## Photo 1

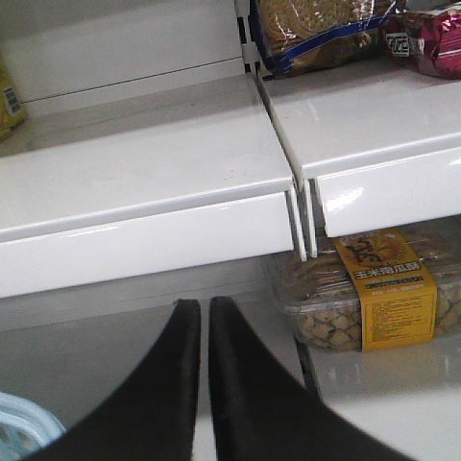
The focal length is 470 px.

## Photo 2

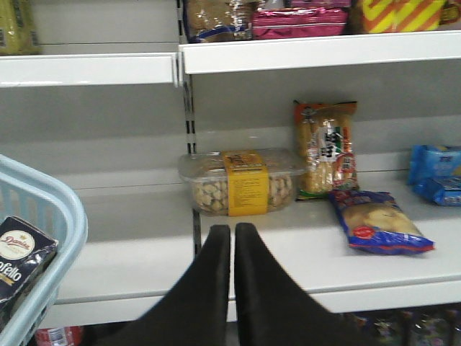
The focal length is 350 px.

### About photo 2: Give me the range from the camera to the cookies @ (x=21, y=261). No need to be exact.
0.25 meters

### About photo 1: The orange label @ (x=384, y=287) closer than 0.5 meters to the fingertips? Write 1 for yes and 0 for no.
1

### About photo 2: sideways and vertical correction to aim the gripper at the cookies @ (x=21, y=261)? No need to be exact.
left 0.15 meters, then down 0.08 meters

